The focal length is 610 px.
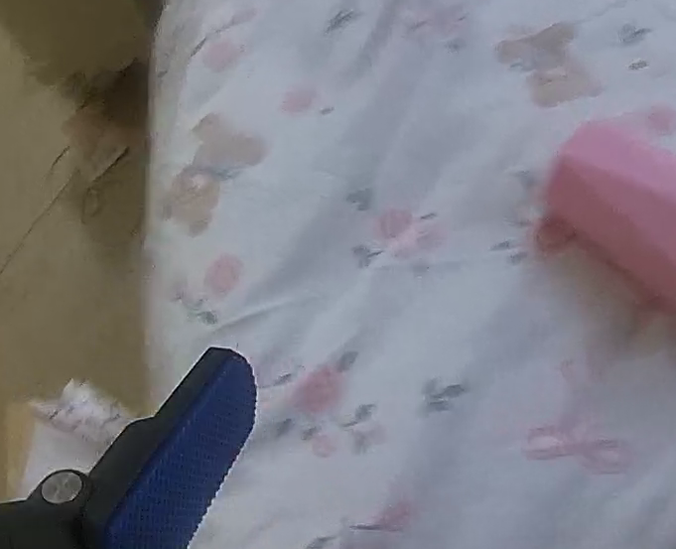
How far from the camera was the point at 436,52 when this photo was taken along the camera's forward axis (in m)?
0.327

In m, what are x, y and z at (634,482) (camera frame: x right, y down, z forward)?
(0.121, 0.095, 0.232)

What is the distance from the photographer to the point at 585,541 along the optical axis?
0.740 feet

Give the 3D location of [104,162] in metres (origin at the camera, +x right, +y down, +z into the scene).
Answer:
(-0.390, -0.164, 0.941)

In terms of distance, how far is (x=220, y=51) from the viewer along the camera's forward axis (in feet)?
1.099

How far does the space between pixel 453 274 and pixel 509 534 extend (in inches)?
4.77

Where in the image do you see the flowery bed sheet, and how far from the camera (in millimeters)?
(410, 101), 315 millimeters

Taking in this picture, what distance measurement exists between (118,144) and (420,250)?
2.605 ft

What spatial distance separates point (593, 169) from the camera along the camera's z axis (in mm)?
242

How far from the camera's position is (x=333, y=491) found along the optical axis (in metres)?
0.241

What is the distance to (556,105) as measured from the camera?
0.306m

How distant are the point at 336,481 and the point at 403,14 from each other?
0.258m

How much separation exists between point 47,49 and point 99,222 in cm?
28.3

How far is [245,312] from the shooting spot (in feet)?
0.897

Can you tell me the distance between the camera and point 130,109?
0.970m

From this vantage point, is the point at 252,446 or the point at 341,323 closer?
the point at 252,446

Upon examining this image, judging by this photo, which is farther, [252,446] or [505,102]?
[505,102]

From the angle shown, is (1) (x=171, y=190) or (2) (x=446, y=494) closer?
(2) (x=446, y=494)
